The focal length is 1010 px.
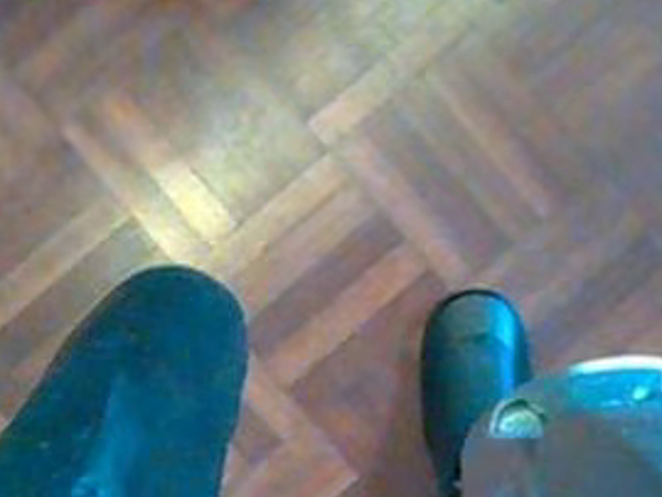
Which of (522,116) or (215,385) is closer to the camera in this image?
(215,385)

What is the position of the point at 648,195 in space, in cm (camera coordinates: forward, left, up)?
(63.5, -20.7, 3.5)

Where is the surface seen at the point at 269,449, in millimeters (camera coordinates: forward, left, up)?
(643, 40, -130)

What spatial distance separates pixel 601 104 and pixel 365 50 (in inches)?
6.24

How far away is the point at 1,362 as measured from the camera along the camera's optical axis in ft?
2.19

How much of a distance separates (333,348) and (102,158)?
0.20 metres

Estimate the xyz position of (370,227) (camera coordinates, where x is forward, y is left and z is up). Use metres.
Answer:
(0.645, -0.025, 0.013)

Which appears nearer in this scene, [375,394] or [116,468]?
[116,468]

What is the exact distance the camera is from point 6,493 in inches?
2.49

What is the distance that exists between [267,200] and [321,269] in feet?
0.19

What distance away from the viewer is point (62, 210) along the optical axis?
666 millimetres

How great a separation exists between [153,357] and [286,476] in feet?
1.90

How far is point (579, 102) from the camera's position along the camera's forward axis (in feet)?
2.10

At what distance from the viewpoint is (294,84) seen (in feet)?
2.15

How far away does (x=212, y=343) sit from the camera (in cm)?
8.9

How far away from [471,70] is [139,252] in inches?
9.72

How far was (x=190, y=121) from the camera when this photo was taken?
0.66m

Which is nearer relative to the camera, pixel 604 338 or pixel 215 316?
pixel 215 316

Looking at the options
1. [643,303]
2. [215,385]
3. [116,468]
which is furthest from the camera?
[643,303]

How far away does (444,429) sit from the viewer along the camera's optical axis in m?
0.61

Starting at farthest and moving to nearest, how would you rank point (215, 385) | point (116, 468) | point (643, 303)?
point (643, 303) > point (215, 385) > point (116, 468)

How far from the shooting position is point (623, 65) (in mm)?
639
